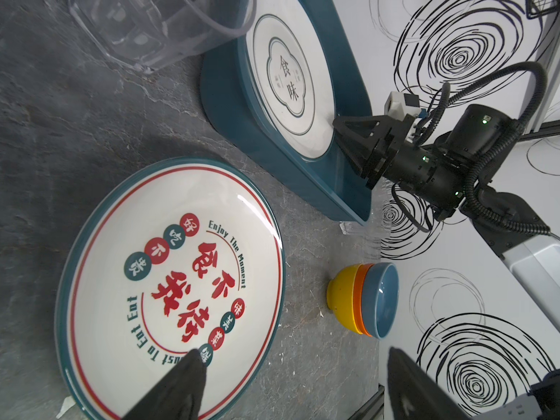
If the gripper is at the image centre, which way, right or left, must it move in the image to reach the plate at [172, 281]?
left
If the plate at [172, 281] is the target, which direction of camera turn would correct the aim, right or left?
left
